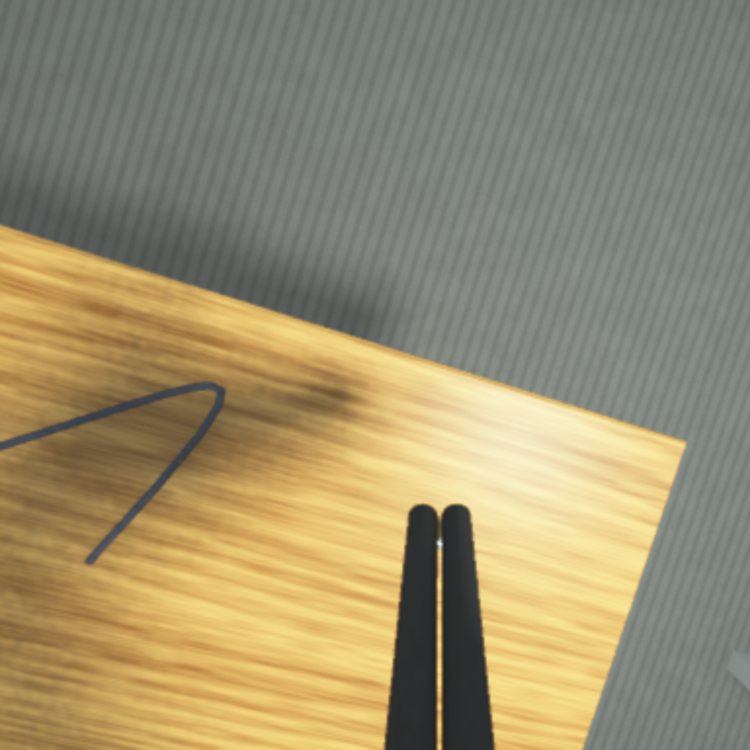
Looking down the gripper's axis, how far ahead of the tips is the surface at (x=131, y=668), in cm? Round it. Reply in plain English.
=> Estimated 6 centimetres.
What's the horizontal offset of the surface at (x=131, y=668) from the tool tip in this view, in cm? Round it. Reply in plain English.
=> Roughly 16 centimetres to the left.
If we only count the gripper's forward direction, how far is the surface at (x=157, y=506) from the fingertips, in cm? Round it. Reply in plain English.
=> 9 centimetres from the fingertips.
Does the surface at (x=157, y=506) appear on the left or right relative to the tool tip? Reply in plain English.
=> Easy: left.
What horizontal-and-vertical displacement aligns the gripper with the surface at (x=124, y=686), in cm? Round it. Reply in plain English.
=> The offset is 16 centimetres to the left and 15 centimetres down.
